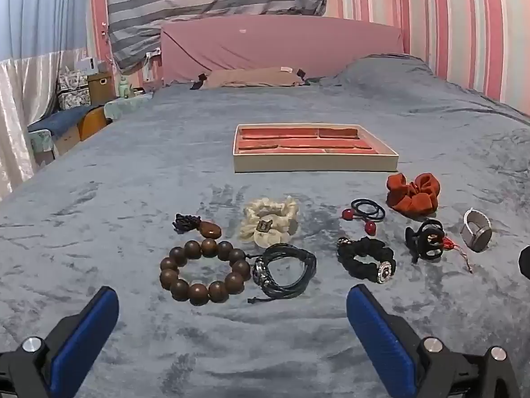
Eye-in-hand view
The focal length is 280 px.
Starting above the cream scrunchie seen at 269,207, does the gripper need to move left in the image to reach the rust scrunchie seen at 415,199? No.
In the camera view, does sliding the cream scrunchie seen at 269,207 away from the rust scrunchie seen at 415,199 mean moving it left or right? Left.
